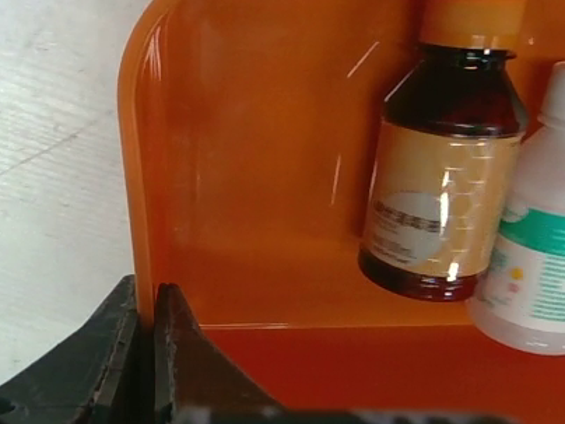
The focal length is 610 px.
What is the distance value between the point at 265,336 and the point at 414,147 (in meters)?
0.10

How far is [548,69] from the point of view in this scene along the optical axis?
222mm

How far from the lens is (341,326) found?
0.26 meters

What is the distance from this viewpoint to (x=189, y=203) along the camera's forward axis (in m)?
0.23

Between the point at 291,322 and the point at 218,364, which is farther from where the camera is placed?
the point at 291,322

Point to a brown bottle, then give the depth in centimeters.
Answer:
[444,161], 19.7 centimeters

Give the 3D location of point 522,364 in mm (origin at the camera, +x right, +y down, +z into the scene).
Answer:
(88, 57, 244)

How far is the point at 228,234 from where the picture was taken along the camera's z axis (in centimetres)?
23.4

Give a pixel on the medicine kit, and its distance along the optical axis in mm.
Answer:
[241,161], 222 mm

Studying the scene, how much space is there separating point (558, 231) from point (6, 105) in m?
0.19

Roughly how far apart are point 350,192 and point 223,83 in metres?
0.06

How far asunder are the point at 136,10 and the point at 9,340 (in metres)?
0.15

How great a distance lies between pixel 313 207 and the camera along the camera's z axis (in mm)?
235

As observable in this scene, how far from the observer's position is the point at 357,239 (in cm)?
24.4

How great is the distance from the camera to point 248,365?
23.4 centimetres

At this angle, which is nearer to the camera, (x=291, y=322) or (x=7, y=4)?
(x=7, y=4)

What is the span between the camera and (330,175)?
0.756 feet

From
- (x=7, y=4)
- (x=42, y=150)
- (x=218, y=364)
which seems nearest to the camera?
(x=218, y=364)

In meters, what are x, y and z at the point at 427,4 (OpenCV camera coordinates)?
(0.044, -0.064, 0.199)
